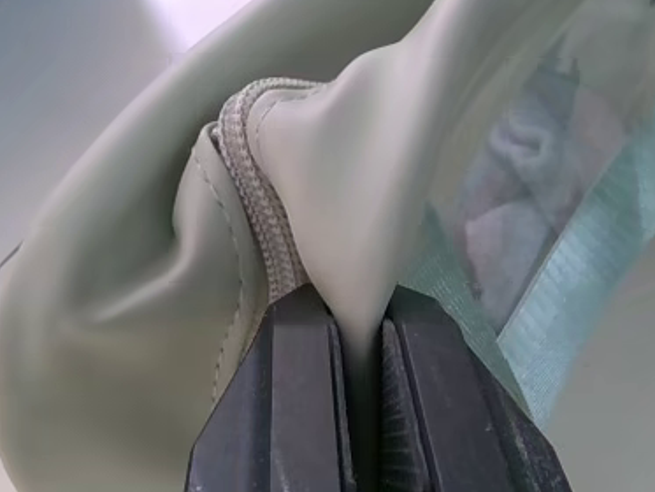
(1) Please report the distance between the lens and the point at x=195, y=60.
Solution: ~0.11 meters
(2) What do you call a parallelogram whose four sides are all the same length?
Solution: It is called a rhombus.
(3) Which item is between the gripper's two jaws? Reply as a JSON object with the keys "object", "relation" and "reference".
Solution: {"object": "smooth grey-green material", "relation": "between", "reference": "dark gripper jaws"}
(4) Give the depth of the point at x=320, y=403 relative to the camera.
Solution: ~0.07 meters
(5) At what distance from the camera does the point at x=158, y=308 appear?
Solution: ~0.09 meters
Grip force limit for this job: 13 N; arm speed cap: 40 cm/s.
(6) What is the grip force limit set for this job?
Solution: 13 N
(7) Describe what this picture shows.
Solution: A dark two-jaw gripper pinches a soft, smooth grey-green item with a zipper, with a see-through item with pale teal edging beside it.
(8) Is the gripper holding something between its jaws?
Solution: Yes, it is.
